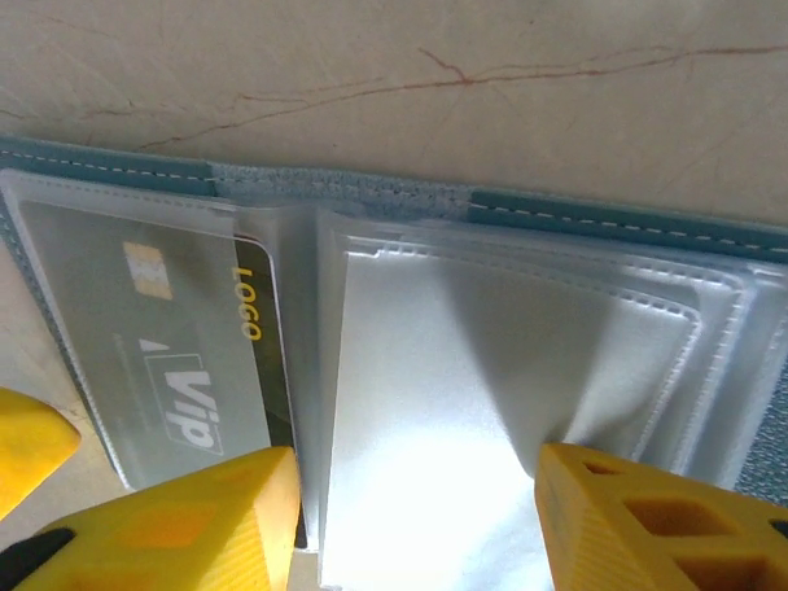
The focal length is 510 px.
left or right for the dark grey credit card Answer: That's left.
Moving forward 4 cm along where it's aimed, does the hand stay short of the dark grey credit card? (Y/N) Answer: N
